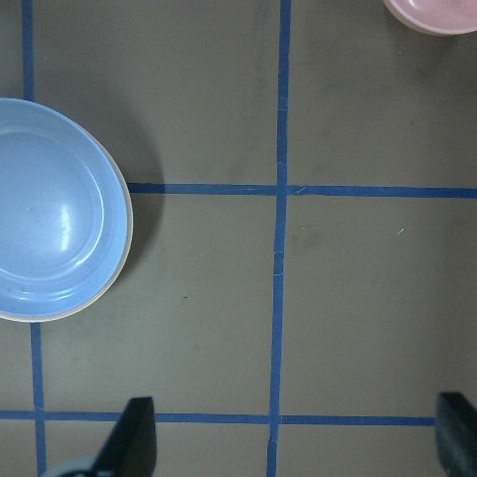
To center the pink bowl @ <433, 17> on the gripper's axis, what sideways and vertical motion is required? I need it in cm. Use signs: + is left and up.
[-14.6, 23.4]
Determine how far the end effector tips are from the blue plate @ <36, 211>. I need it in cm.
38.1
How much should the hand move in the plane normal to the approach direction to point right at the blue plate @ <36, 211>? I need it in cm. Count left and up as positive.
[23.2, 5.5]
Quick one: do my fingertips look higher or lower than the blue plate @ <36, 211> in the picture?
lower
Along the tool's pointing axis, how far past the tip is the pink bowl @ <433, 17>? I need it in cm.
29.0
